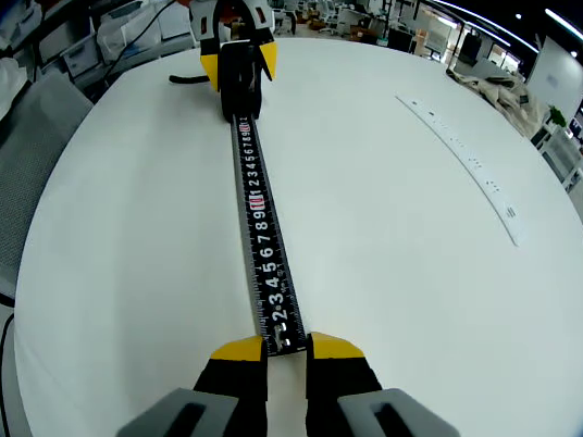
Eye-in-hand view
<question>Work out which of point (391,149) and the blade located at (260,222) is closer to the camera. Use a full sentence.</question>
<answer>Of point (391,149) and the blade located at (260,222), the camera is closer to the blade located at (260,222).</answer>
